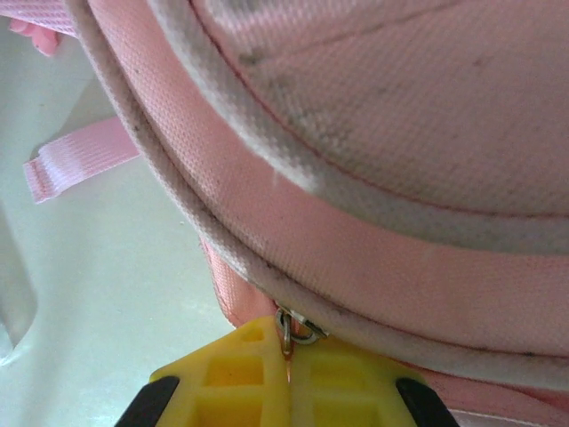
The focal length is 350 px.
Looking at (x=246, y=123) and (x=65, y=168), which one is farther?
(x=65, y=168)

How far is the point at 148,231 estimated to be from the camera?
7.64 inches

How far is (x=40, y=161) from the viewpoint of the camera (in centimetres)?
20.7

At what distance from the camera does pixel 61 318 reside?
0.713 ft

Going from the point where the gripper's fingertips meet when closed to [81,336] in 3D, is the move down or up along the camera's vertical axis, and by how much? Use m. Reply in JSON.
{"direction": "down", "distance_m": 0.043}

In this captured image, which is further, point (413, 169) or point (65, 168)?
point (65, 168)

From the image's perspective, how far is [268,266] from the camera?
7.4 cm

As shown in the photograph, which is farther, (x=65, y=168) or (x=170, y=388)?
(x=65, y=168)

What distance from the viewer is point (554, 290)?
0.06 metres

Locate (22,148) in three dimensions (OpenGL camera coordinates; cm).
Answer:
(-15.7, 4.0, -20.9)

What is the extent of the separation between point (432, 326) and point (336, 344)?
0.067 feet

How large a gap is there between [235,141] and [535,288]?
6.2 centimetres

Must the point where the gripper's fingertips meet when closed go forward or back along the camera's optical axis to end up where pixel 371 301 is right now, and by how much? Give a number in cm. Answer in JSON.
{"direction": "back", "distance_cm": 2.3}

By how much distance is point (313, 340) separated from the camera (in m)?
0.08

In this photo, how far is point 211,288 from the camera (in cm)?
18.8

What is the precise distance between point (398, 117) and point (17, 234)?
24.9 cm

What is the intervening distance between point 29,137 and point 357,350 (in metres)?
0.23

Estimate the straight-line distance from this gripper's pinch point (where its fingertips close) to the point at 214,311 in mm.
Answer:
105

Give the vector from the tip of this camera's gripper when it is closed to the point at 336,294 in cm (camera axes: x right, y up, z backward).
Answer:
(1.0, 1.7, 2.2)

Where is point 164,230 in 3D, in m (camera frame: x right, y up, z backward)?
(-0.065, -0.009, -0.191)

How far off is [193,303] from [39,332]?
116 mm

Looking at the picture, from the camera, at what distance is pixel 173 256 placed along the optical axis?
0.19 metres

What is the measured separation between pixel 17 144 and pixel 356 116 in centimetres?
23.2

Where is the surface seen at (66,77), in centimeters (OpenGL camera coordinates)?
(-12.3, 7.7, -19.6)

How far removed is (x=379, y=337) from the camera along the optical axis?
0.229 feet
